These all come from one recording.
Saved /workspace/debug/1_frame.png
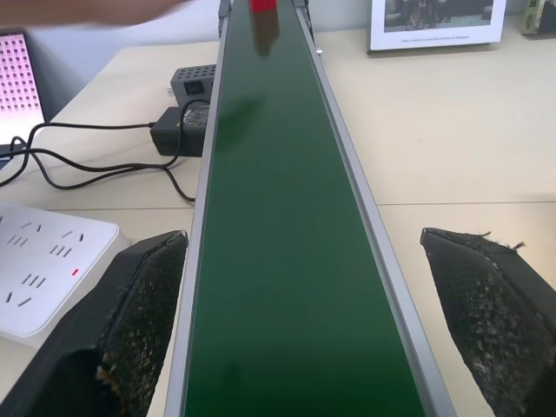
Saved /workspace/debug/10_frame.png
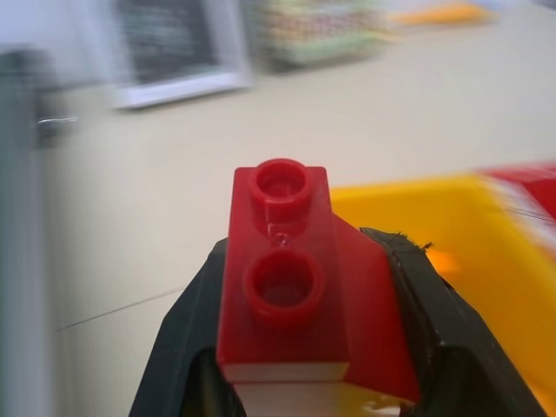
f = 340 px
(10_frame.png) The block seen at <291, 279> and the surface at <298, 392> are 23 mm apart.
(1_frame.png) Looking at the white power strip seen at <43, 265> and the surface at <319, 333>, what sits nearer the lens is the surface at <319, 333>.
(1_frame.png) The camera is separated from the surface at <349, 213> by 176 mm.
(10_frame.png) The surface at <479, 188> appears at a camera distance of 190 mm.
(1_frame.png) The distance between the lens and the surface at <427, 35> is 461 mm.
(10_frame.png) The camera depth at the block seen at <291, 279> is 61 mm.
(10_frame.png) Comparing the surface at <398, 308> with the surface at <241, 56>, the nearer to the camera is the surface at <398, 308>.
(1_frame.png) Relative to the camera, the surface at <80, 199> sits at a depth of 341 mm.
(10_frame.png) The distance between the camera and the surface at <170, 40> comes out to 444 mm.
